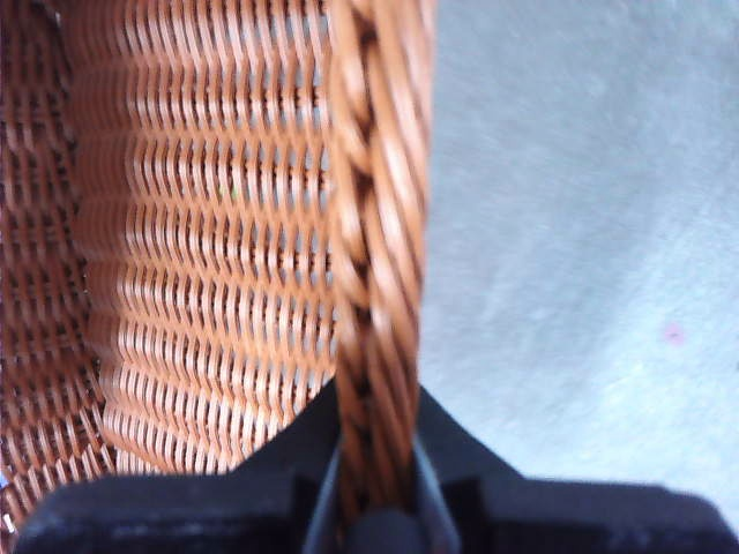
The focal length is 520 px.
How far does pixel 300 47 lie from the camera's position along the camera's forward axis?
159 millimetres

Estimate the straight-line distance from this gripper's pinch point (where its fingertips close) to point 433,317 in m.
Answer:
0.18

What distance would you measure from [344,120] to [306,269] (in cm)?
9.0

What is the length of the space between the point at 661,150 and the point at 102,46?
272 millimetres

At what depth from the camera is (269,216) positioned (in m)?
0.17

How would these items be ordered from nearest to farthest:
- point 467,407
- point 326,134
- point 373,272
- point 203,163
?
1. point 373,272
2. point 326,134
3. point 203,163
4. point 467,407

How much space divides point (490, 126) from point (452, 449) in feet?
0.78

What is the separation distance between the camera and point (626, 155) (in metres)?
0.28

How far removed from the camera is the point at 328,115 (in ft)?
0.49

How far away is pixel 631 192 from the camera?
0.938 feet

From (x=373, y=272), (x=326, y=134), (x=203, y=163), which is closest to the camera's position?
(x=373, y=272)

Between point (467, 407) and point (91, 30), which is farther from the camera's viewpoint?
point (467, 407)

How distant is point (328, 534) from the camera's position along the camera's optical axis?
7.9 cm

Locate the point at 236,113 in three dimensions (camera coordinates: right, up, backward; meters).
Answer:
(-0.048, 0.055, -0.176)

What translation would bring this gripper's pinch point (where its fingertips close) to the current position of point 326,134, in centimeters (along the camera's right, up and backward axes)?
(-1.6, 6.9, -2.5)

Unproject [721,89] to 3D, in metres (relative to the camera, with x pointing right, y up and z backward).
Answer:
(0.180, 0.098, -0.275)

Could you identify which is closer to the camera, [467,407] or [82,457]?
[82,457]

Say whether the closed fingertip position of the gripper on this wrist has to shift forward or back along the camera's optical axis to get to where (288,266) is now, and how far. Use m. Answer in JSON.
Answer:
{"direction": "forward", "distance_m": 0.039}

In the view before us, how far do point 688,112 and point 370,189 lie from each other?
0.26 metres

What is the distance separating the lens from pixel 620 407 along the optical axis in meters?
0.30

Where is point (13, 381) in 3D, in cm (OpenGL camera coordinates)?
(-15.3, -4.4, -21.8)

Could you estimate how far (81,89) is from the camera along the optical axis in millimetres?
217

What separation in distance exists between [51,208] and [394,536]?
21.5 cm

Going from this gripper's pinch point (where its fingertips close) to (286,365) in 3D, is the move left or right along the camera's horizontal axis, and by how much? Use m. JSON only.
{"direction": "left", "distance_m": 0.031}

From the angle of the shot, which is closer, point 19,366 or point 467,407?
point 19,366

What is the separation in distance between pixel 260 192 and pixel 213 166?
2.3cm

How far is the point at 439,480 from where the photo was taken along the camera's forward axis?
7.5 centimetres
